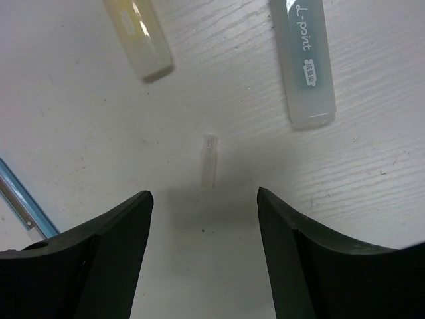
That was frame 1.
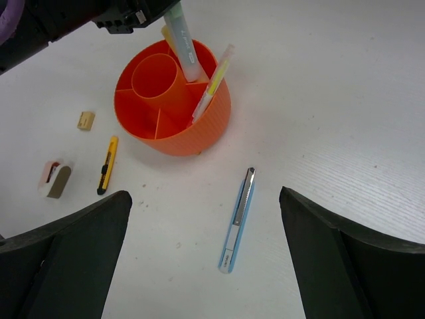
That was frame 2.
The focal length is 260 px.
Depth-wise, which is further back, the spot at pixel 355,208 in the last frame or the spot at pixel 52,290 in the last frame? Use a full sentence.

Of the spot at pixel 355,208 in the last frame and the spot at pixel 52,290 in the last frame, the one with the larger depth is the spot at pixel 355,208 in the last frame.

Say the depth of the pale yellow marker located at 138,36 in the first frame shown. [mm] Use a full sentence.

The photo places the pale yellow marker located at 138,36 in the first frame shown at a depth of 144 millimeters.

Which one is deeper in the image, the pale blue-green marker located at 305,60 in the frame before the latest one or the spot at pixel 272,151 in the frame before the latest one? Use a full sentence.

Depth comparison of the spot at pixel 272,151 in the frame before the latest one and the pale blue-green marker located at 305,60 in the frame before the latest one: the farther is the spot at pixel 272,151 in the frame before the latest one.

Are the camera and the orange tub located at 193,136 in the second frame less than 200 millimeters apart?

no

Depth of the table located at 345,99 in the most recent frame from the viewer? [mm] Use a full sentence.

The estimated depth of the table located at 345,99 in the most recent frame from the camera is 356 millimeters.

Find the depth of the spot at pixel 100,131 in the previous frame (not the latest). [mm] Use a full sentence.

The spot at pixel 100,131 in the previous frame (not the latest) is at a depth of 174 millimeters.

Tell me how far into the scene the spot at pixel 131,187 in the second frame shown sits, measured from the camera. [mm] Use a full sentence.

The z-distance from the camera to the spot at pixel 131,187 in the second frame shown is 416 millimeters.

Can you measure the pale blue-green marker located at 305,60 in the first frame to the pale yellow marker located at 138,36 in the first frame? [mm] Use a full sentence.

A straight line from the pale blue-green marker located at 305,60 in the first frame to the pale yellow marker located at 138,36 in the first frame would be 91 millimeters long.

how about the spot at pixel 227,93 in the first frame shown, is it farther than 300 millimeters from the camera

no

